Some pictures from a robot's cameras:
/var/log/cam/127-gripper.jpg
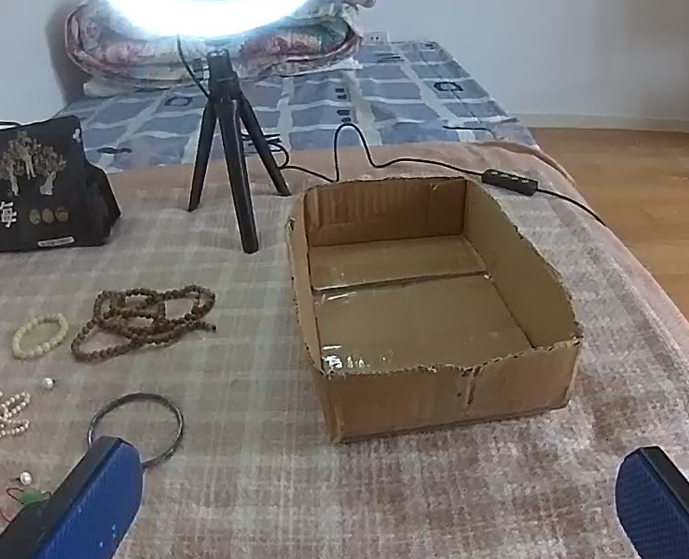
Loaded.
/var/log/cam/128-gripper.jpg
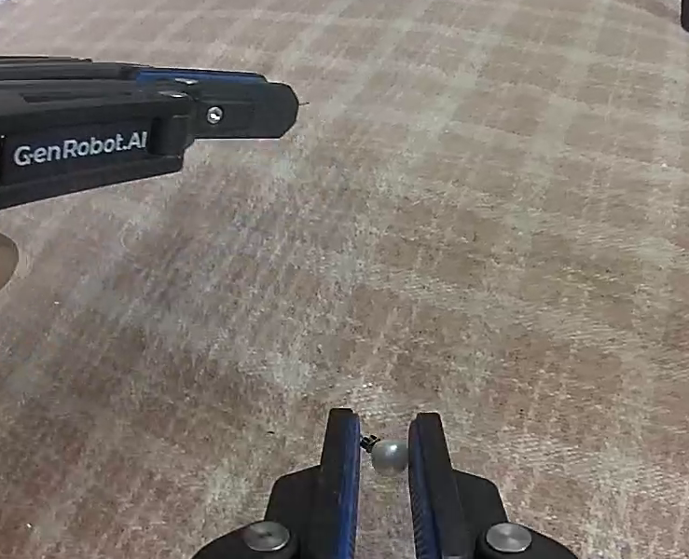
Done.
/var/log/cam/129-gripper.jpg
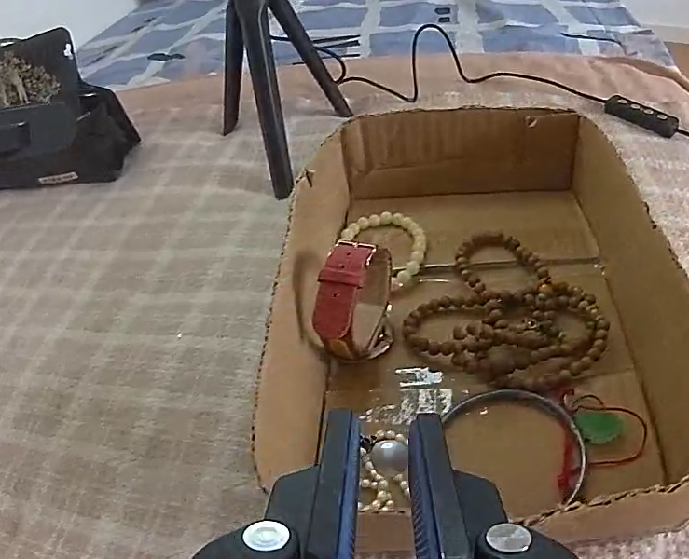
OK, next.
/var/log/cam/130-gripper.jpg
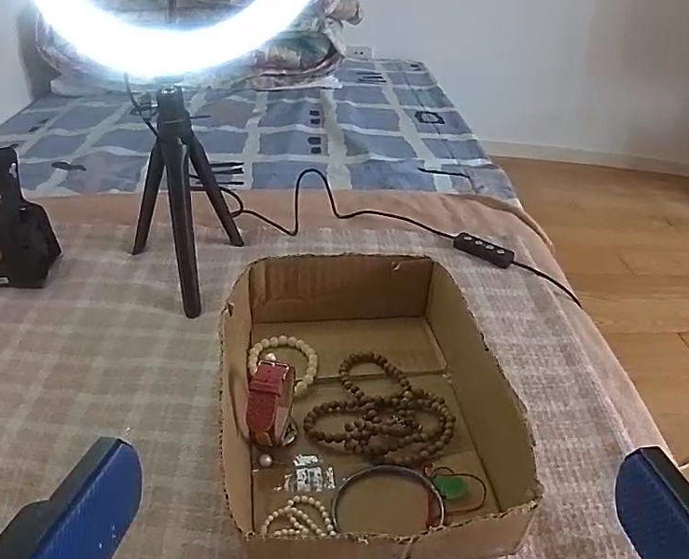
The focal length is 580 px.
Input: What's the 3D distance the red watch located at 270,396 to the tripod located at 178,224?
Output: 9.0 inches
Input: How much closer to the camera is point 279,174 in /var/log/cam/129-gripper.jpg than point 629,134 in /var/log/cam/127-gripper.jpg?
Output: 55.5 inches
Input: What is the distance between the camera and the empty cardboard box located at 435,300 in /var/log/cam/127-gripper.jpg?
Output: 18.5 inches
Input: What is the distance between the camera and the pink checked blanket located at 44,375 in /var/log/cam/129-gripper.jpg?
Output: 12.4 inches
